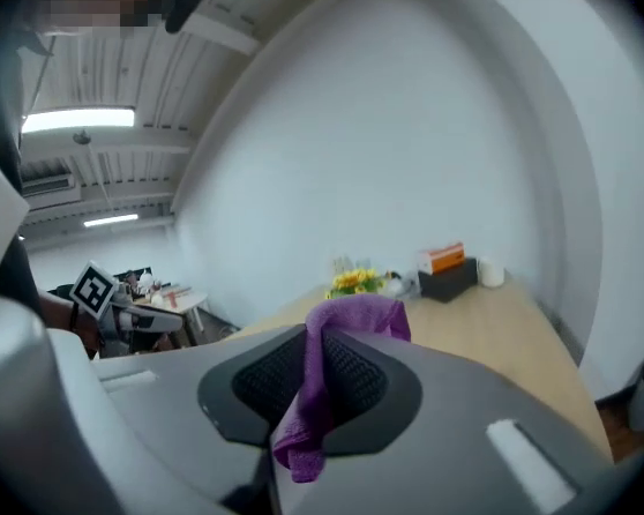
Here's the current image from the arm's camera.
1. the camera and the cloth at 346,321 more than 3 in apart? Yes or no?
Yes.
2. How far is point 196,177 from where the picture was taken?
2.02 m.
